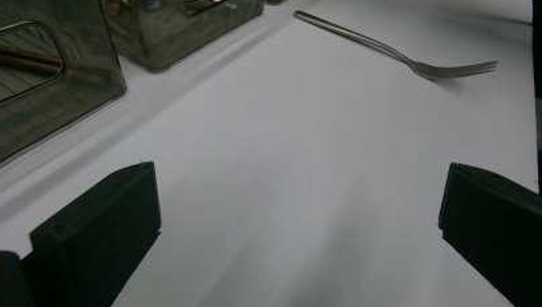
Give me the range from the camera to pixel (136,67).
22.3 cm
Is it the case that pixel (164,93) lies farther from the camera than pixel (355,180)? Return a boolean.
true
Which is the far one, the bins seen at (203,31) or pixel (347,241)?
the bins seen at (203,31)
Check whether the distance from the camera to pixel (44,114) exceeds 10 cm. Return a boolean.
true
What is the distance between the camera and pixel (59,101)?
16.4 cm
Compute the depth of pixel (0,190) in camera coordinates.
14.8 cm
